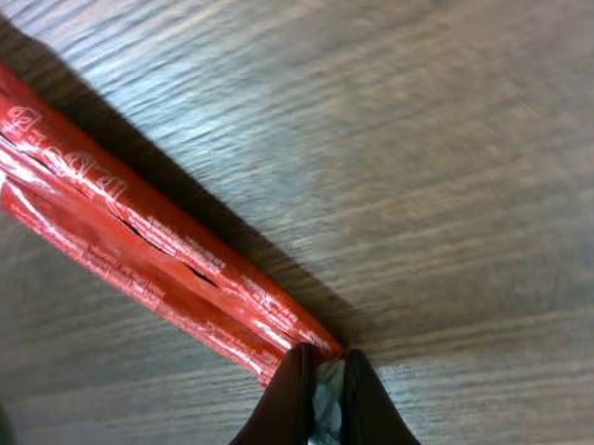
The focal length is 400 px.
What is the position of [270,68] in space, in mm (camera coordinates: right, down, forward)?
(-5, -32, 83)

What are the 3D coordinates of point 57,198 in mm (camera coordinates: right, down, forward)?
(-57, -6, 100)

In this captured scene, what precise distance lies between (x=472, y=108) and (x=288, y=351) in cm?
6.4

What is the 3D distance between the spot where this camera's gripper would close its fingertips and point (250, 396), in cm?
3.2

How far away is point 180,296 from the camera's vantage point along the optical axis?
0.10 m

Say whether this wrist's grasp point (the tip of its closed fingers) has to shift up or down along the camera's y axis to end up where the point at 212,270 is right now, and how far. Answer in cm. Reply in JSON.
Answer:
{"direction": "up", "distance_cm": 2.4}

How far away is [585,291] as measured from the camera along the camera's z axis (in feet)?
0.25

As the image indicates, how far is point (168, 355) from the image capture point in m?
0.12

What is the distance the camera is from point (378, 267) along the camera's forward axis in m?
0.09

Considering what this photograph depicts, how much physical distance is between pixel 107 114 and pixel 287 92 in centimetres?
4.6

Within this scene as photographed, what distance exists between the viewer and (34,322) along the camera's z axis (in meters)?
0.13

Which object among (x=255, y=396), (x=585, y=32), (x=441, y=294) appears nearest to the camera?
(x=585, y=32)

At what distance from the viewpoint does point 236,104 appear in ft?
0.29

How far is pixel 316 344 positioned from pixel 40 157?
7.7 cm

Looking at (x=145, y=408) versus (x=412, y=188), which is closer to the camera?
(x=412, y=188)

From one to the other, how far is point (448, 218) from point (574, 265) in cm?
2.7

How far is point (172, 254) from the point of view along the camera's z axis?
96 millimetres

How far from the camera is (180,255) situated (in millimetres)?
96

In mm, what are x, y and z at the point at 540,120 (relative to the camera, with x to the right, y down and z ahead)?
(45, -19, 70)

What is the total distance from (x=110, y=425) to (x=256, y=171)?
0.349 ft

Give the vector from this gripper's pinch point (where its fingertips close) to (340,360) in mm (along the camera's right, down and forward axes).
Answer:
(3, -3, -3)

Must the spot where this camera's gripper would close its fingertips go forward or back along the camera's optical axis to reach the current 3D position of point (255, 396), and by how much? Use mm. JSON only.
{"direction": "forward", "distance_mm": 20}

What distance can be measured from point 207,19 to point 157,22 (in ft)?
0.04

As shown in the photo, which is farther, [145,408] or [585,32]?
[145,408]

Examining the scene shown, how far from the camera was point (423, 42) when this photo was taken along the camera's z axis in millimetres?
72

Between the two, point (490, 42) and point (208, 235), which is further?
point (208, 235)

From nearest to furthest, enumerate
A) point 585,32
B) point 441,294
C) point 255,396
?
point 585,32 < point 441,294 < point 255,396
